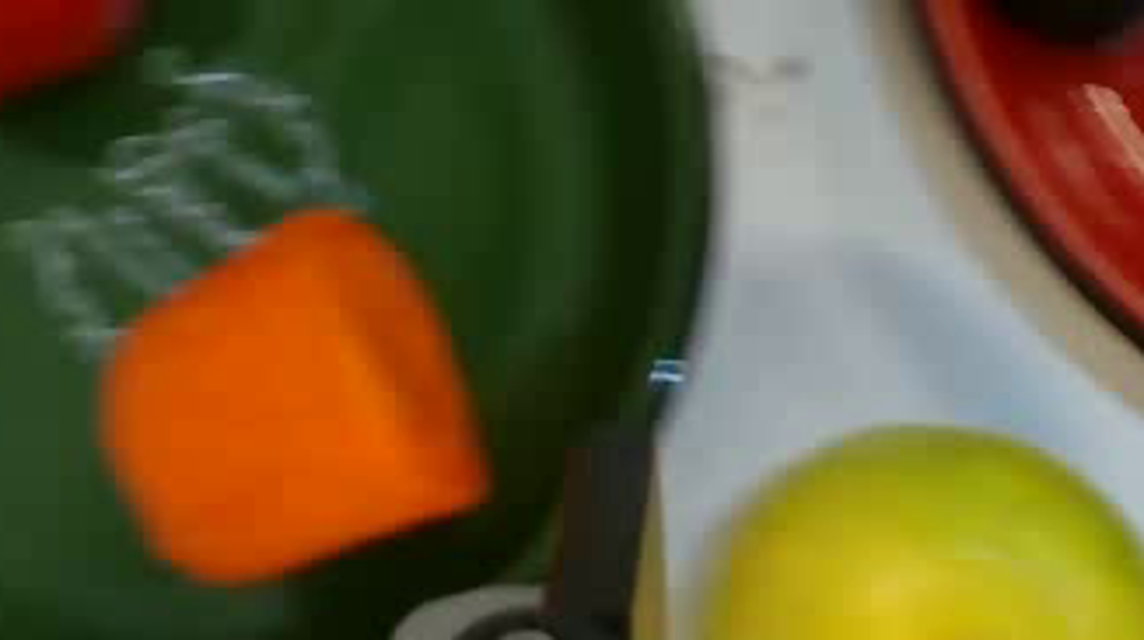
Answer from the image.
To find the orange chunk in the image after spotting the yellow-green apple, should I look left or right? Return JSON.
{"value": "left"}
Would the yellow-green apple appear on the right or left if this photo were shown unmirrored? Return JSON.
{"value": "right"}
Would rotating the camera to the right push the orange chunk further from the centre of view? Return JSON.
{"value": "yes"}
